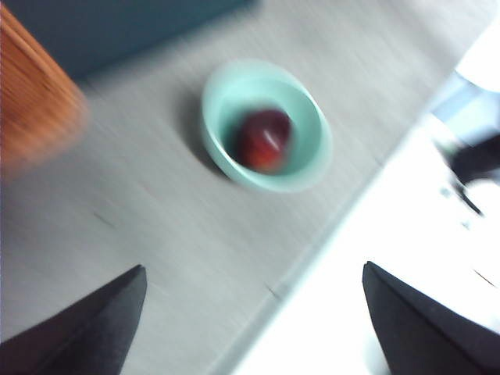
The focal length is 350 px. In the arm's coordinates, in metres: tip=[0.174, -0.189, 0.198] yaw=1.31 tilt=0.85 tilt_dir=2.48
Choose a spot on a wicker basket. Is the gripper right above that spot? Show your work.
Wicker basket: pixel (42, 103)
Going straight down, the gripper lands at: (162, 313)
Gap right in the picture ≈ -0.104 m
Gap up in the picture ≈ 0.130 m
Picture right, in the arm's axes = (cos(yaw), sin(yaw)) = (cos(1.31), sin(1.31)) = (0.258, 0.966)
Picture up, in the arm's axes = (-sin(yaw), cos(yaw)) = (-0.966, 0.258)
Move = gap right × picture right + gap up × picture up = -0.104 × (0.258, 0.966) + 0.130 × (-0.966, 0.258) = (-0.152, -0.067) m
Goal = tip + move = (0.174, -0.189) + (-0.152, -0.067) = (0.022, -0.256) m
Length of the move = √((-0.152)² + (-0.067)²) = 0.166 m
Lined up (within 0.02 m)? 0.166 ≥ 0.02, so no
